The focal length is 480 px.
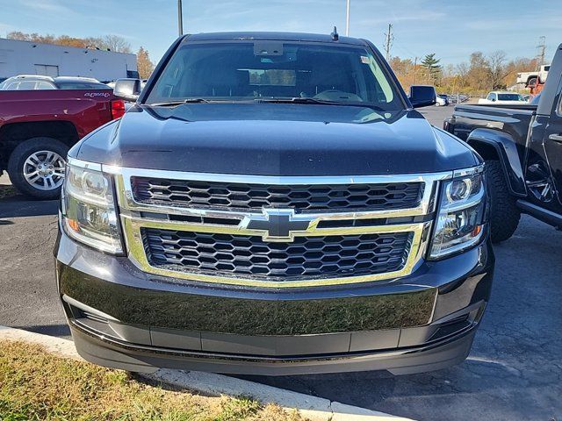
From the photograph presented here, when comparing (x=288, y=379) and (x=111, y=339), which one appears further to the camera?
(x=288, y=379)

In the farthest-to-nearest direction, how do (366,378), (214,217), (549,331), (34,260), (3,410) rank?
1. (34,260)
2. (549,331)
3. (366,378)
4. (3,410)
5. (214,217)

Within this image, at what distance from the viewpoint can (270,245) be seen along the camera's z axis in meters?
1.83

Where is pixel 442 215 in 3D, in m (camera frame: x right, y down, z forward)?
(0.65, 0.02, 1.92)

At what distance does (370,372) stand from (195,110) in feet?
5.62

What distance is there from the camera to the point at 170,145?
74.7 inches

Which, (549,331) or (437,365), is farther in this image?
(549,331)

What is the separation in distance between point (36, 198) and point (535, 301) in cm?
596

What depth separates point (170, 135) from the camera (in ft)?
6.57

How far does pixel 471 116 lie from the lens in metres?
4.93

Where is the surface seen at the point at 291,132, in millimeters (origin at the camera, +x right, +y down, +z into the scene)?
(48, -341, 2070)

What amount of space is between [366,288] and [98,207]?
1.11 m

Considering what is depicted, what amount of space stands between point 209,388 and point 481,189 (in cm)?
160

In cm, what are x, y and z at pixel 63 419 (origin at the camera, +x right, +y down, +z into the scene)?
(-97, 94, 213)

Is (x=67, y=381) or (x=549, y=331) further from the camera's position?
(x=549, y=331)

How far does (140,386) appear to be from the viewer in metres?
2.38

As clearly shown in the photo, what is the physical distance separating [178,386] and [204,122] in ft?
4.33

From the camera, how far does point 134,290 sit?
1841mm

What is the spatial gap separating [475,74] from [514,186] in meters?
74.4

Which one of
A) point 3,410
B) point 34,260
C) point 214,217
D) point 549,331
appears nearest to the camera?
point 214,217

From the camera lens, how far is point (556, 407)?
7.79ft

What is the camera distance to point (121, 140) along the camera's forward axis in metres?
1.99

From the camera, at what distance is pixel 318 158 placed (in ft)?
6.02
